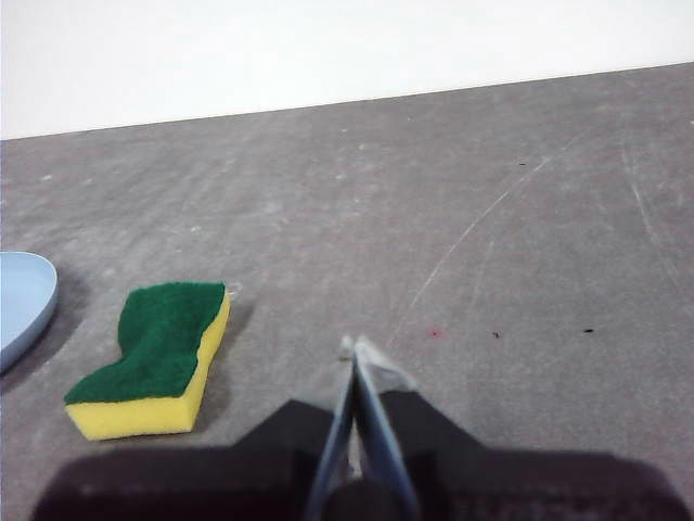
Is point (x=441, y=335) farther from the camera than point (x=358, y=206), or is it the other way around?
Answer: Point (x=358, y=206).
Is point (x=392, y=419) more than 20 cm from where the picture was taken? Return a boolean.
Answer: False
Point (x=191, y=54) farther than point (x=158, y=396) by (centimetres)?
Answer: 50.1 cm.
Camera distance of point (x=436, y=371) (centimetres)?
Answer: 28.0 cm.
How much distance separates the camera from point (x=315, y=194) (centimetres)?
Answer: 49.7 cm.
